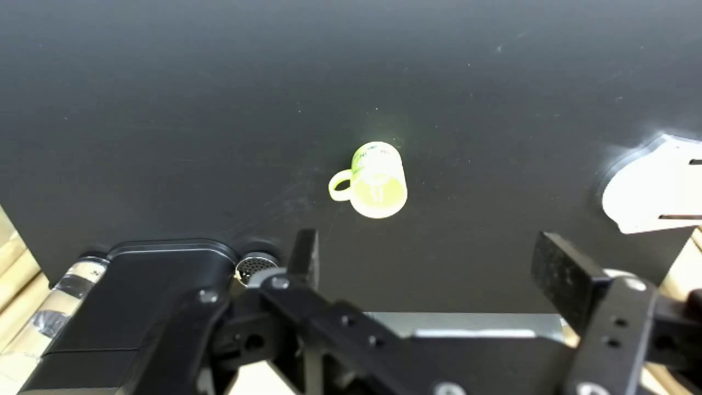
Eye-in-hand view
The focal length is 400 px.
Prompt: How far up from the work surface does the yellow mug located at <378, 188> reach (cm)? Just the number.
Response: 10.2

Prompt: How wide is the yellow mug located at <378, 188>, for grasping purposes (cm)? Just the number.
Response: 10.8

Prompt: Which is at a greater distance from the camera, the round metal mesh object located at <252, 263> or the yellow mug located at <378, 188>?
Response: round metal mesh object

